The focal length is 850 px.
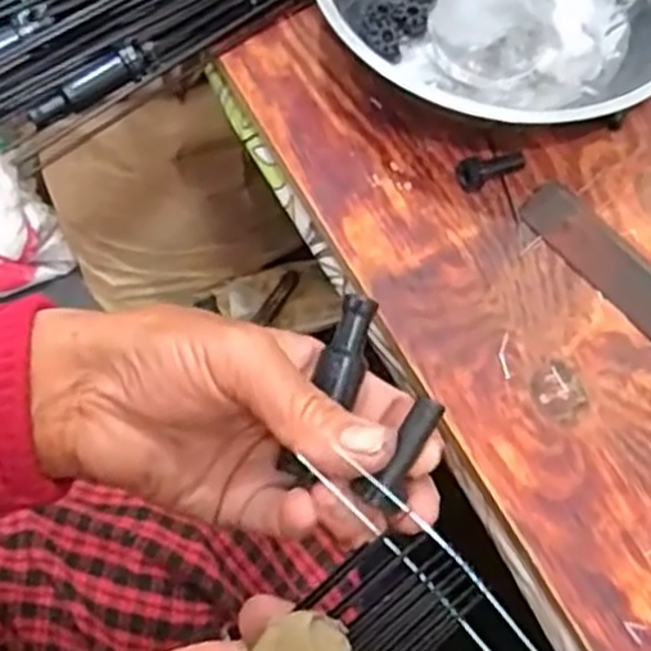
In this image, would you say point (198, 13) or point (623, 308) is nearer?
point (623, 308)

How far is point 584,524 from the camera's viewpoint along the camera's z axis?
15.46 inches

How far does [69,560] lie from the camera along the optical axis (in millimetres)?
513

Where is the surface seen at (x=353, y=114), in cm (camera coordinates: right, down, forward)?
(1.6, -12.1, 48.3)

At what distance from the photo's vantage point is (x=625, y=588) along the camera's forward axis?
1.250 feet

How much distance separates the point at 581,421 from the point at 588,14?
26.9cm

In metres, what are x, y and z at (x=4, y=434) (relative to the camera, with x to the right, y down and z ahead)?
(-0.109, 0.037, 0.298)

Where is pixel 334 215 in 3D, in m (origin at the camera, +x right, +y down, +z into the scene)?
(0.005, -0.060, 0.460)

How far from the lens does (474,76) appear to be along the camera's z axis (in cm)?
50.1

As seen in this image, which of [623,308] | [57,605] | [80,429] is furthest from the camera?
[57,605]

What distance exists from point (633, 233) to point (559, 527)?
17.0 centimetres

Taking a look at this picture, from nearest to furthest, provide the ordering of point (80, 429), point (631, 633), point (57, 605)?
point (80, 429) → point (631, 633) → point (57, 605)

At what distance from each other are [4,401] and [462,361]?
0.715 feet

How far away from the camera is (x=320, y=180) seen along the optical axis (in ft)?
1.532

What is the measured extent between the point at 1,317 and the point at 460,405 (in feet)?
0.695

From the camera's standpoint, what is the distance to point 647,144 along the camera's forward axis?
486mm

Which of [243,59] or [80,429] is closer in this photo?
[80,429]

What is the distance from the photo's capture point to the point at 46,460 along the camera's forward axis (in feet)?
1.002

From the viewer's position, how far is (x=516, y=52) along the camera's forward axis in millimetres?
509

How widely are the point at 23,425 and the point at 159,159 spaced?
719mm

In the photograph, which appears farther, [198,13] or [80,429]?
[198,13]

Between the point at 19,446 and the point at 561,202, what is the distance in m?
0.297

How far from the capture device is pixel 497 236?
454 millimetres
